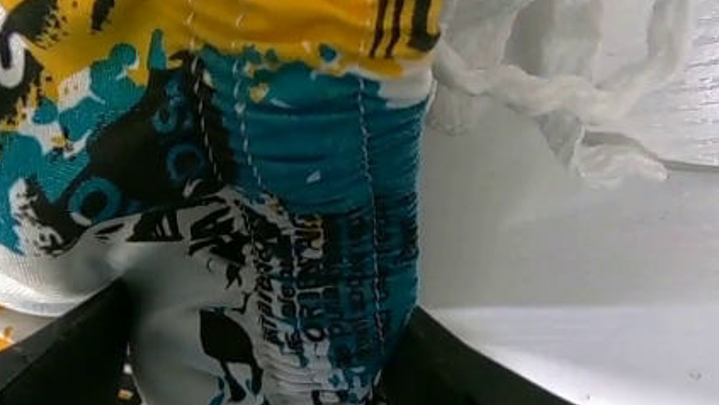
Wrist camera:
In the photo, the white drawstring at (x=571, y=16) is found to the right of the gripper.
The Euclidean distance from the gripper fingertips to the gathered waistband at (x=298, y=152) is 6.7 cm.
